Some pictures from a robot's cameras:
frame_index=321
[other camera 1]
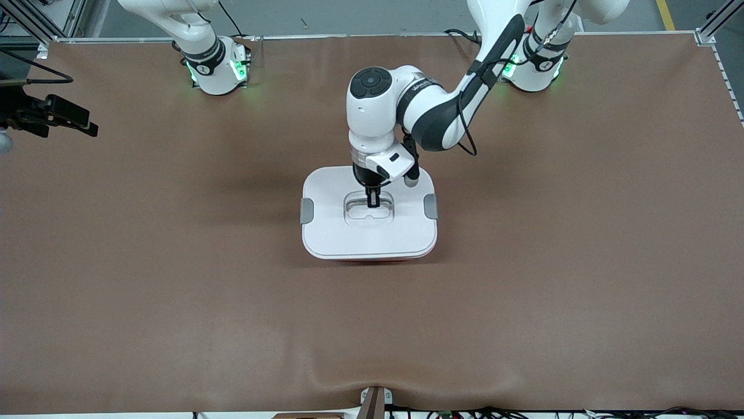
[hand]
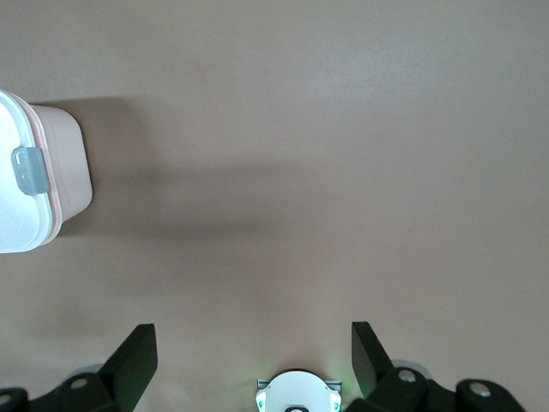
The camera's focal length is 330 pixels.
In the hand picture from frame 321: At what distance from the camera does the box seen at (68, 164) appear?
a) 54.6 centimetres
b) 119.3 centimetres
a
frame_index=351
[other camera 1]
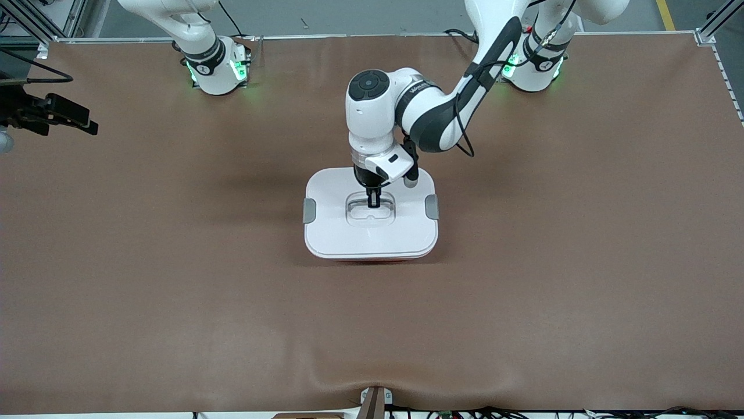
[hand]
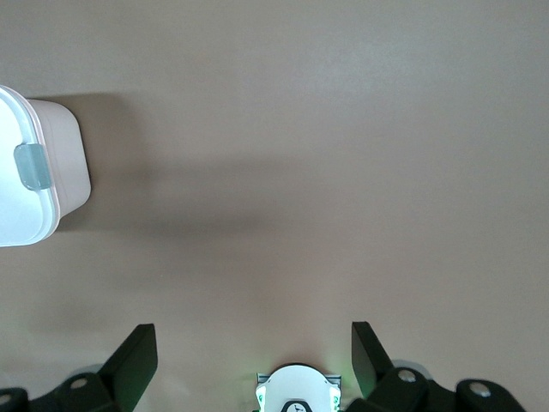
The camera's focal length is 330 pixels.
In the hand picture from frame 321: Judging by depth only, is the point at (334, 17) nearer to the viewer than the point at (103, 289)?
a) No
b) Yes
b
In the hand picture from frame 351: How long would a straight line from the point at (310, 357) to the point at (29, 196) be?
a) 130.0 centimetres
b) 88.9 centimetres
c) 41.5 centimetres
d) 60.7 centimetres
d
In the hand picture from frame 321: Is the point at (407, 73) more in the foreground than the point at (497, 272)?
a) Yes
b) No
a
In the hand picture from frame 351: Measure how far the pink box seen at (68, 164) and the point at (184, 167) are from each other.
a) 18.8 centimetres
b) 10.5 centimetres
a
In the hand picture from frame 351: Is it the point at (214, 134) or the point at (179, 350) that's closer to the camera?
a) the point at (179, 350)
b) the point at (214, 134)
b
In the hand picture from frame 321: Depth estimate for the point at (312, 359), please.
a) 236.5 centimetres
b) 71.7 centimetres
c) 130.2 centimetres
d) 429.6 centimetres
b
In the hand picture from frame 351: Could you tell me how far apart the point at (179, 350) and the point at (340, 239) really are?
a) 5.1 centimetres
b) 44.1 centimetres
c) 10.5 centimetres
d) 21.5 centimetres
b
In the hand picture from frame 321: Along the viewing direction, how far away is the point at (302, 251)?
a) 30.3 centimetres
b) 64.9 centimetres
b
